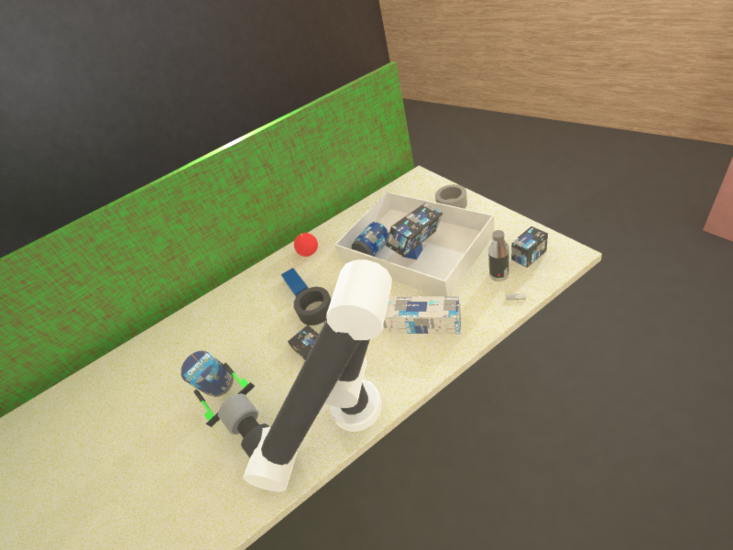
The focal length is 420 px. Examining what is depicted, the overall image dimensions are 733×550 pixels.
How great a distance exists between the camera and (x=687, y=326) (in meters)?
1.852

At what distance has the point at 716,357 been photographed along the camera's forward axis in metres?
1.732

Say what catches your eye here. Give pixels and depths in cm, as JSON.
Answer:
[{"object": "box", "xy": [423, 315], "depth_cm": 107.6}, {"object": "jar", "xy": [206, 374], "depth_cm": 99.6}, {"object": "block", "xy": [294, 281], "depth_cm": 134.3}]

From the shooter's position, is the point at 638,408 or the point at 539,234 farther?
the point at 638,408

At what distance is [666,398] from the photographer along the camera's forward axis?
1.664 meters

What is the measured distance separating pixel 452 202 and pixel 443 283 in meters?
0.386

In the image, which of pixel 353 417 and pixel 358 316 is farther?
pixel 353 417

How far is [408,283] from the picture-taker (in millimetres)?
1253

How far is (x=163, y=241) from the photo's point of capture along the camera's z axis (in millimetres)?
1331

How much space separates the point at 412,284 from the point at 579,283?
4.280 ft

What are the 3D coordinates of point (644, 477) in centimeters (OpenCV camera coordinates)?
(97.9, 71.2, 149.6)

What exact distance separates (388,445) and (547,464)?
619 mm

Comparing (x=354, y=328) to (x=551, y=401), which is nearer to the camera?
(x=354, y=328)

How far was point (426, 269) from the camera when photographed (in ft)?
4.217

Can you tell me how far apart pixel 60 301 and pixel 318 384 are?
3.120ft

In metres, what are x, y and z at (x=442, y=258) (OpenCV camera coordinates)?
(0.232, -0.049, 1.303)

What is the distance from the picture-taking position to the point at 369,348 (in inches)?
44.53

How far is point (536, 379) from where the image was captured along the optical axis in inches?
72.52
